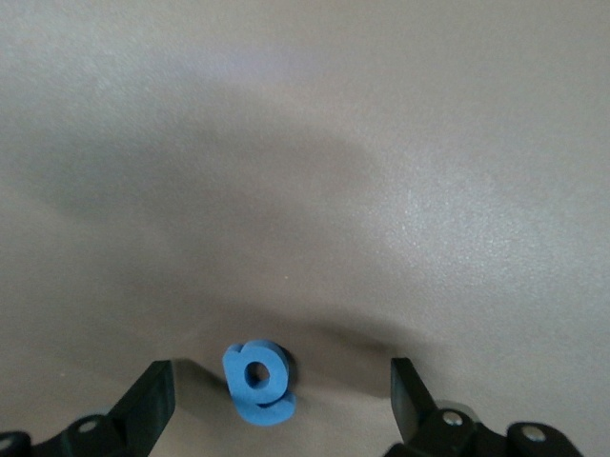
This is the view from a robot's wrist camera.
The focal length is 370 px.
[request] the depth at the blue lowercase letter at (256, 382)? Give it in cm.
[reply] roughly 14.8 cm
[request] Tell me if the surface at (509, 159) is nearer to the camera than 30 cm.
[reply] yes
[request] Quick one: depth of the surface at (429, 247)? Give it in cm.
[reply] roughly 14.3 cm
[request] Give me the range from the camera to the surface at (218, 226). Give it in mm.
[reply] roughly 143 mm
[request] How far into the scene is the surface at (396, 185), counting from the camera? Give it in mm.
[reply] roughly 141 mm
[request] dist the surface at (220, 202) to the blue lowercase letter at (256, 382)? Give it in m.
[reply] roughly 0.074 m
